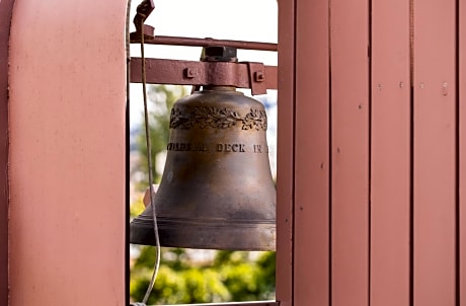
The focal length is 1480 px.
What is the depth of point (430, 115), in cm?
262.1
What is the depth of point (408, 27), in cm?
265.6
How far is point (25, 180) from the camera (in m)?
2.79
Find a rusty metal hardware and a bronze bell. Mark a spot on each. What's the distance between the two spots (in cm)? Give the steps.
Rusty metal hardware: pixel (206, 74), depth ≈ 337.9 cm
Bronze bell: pixel (215, 173), depth ≈ 329.2 cm
Gap across the image ≈ 22.7 cm
Depth gap = 337.9 − 329.2 = 8.7 cm
Total distance = √(gap across the image² + depth gap²) = √(22.7² + 8.7²) = 24.3 cm
